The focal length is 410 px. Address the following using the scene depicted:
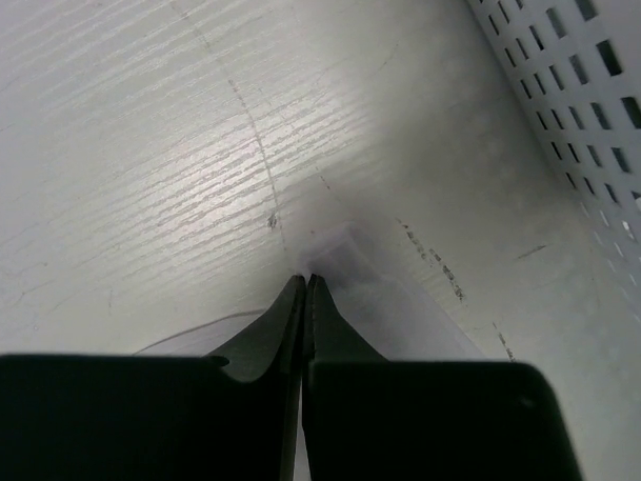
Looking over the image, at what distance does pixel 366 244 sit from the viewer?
0.15 m

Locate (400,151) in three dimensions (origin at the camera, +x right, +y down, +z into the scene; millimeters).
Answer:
(28, -32, 145)

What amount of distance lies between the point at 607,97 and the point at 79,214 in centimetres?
15.7

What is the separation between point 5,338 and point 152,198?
75mm

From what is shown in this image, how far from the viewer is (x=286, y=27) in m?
0.14

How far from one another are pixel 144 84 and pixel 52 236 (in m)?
0.06

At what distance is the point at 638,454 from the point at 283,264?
0.525 ft

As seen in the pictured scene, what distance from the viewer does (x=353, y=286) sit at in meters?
0.15

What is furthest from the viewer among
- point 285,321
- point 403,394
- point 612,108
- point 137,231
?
point 137,231

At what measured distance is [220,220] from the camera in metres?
0.15

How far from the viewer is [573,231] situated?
15.0 centimetres

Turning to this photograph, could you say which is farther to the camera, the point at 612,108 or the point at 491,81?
the point at 491,81

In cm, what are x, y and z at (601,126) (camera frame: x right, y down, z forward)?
(6.0, -2.4, 8.6)

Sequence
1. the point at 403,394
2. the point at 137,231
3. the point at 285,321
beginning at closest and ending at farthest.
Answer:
the point at 403,394, the point at 285,321, the point at 137,231

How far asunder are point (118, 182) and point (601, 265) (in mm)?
179

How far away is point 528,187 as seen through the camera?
0.15 m

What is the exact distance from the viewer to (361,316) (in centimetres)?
15.2

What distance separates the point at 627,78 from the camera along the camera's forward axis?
0.225ft

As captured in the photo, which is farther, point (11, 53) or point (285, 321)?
point (11, 53)

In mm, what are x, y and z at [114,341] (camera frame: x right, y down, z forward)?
(-76, 37, 151)

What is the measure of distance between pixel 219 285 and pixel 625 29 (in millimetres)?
130

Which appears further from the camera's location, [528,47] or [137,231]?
[137,231]

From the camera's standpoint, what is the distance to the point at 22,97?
14.0 cm
